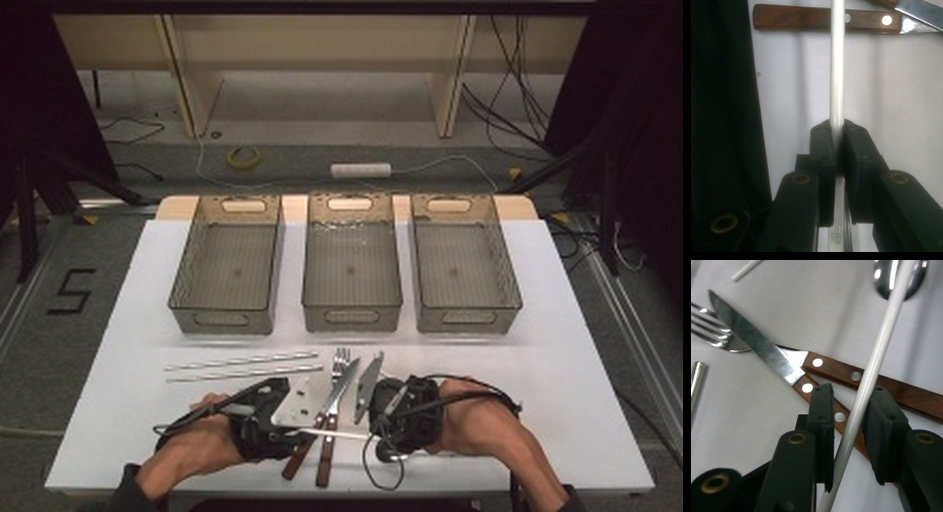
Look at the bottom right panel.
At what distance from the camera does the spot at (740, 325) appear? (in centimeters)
16.9 cm
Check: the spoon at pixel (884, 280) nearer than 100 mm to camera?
no
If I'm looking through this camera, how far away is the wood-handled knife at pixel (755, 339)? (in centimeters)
16.4 cm
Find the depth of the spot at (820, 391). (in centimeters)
9.9 cm
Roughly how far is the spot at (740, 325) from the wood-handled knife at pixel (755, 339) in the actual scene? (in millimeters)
17 mm
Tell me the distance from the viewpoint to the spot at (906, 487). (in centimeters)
6.8 cm
